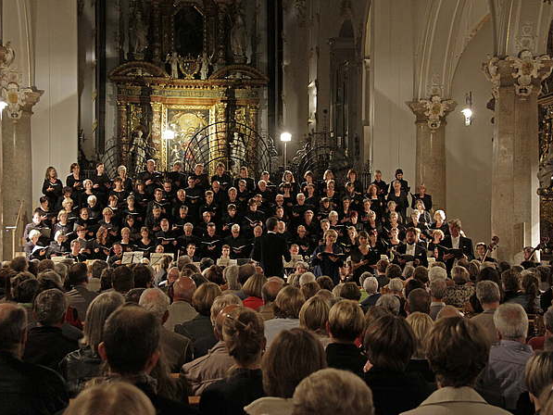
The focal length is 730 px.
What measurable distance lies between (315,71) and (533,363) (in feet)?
67.8

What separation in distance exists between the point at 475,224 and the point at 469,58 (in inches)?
179

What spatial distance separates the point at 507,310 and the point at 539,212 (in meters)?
9.98

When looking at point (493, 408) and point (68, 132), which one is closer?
point (493, 408)

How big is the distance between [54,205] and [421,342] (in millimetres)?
12129

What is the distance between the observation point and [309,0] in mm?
24043

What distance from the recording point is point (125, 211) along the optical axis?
14.1 m

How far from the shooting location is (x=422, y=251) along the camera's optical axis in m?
11.6

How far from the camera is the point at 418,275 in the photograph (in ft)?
22.9

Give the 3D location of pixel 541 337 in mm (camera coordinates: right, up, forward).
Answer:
(1712, -841, 4716)

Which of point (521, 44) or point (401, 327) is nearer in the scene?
point (401, 327)

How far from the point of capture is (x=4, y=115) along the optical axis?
53.4 ft

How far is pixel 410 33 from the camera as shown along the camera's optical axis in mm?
17814

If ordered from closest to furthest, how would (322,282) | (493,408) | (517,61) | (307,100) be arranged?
1. (493,408)
2. (322,282)
3. (517,61)
4. (307,100)

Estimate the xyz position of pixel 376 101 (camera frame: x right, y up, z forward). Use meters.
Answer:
(2.41, 2.56, 17.57)

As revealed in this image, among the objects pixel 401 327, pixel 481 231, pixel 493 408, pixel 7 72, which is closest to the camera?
pixel 493 408

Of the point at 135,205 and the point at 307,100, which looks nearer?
the point at 135,205

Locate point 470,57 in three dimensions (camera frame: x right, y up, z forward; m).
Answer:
(5.32, 4.11, 20.02)

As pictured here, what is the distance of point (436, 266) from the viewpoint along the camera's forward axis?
7.48m

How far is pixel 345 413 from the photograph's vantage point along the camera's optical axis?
1844 mm

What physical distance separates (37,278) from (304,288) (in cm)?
222

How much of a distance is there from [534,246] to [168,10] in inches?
656

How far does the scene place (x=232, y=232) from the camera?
13.4m
